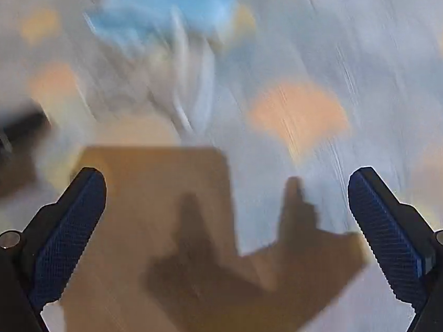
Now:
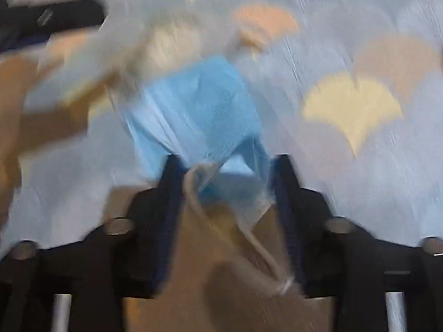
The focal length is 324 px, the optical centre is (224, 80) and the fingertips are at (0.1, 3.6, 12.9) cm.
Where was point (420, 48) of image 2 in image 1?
out of view
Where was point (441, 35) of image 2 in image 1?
out of view
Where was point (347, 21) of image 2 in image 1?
[403, 121]
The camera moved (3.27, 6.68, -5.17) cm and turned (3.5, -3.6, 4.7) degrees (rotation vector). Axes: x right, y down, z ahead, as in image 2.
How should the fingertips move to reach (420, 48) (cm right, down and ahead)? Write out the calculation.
Same point in image 1: out of view, so can't triangulate
Depth by eye: about 18.0 cm
Right of the camera: about 12.6 cm
Down from the camera: about -2.1 cm
From the fingertips = (right, down, depth) - fingertips = (12.6, -2.1, 18.0) - (0.1, 3.6, 12.9) = (12.5, -5.7, 5.1) cm
Between the fingers? no
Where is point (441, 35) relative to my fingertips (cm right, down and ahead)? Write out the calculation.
Same point in image 1: out of view, so can't triangulate
Depth by eye: about 18.0 cm
Right of the camera: about 14.5 cm
Down from the camera: about -3.1 cm
From the fingertips = (right, down, depth) - fingertips = (14.5, -3.1, 18.0) - (0.1, 3.6, 12.9) = (14.4, -6.7, 5.1) cm
Between the fingers? no
